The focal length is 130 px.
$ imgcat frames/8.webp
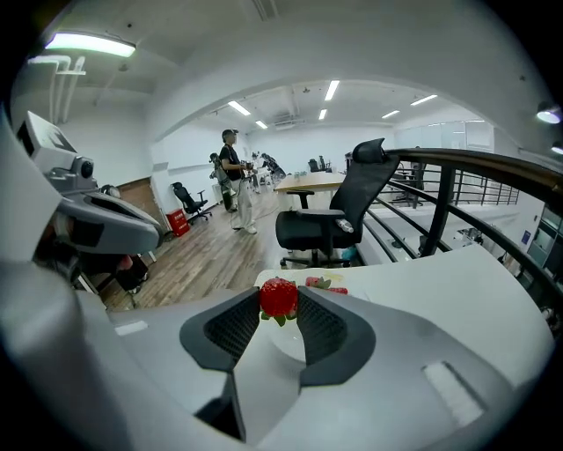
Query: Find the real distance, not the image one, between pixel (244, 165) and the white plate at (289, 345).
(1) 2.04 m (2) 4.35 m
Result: (1)
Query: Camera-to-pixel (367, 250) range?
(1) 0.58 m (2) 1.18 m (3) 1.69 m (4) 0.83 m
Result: (2)
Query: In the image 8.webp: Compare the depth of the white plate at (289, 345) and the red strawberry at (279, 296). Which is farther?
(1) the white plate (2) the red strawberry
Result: (1)
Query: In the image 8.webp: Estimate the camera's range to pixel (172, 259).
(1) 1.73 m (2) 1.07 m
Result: (1)
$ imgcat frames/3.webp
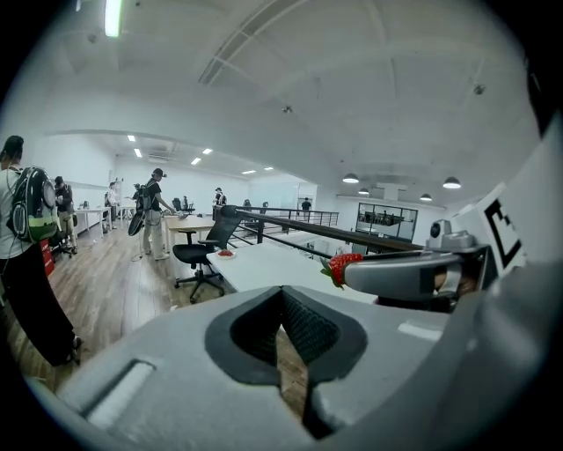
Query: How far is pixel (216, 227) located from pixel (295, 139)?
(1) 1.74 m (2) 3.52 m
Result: (2)
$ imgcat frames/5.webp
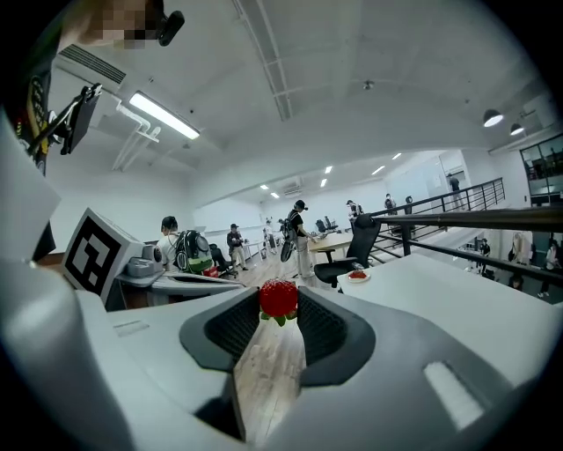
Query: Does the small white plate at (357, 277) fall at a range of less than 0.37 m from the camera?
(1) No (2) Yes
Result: (1)
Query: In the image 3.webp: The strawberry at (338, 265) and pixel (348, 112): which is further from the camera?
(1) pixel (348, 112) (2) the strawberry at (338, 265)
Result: (1)
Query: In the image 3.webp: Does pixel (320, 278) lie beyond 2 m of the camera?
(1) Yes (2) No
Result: (2)
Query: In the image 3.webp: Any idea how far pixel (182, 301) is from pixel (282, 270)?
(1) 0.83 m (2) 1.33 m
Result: (2)
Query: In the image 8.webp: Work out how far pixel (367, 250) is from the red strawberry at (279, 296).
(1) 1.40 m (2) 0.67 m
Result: (1)
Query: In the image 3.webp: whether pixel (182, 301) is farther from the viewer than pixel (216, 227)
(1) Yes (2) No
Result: (2)
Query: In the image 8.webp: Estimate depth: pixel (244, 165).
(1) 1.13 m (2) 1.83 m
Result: (2)
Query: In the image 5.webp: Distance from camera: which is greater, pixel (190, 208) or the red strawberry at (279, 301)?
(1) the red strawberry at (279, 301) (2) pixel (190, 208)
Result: (2)
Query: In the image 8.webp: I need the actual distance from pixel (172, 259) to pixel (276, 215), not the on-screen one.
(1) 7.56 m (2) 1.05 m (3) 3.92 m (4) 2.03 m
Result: (4)
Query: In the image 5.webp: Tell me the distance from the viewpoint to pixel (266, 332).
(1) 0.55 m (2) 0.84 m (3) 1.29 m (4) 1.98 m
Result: (3)
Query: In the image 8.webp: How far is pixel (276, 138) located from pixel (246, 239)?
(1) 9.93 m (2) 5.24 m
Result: (2)
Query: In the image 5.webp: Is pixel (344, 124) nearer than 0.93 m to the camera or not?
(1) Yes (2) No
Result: (2)
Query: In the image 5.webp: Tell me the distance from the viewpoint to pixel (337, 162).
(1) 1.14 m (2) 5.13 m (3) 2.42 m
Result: (3)
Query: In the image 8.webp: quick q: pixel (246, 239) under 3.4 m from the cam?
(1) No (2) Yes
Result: (2)
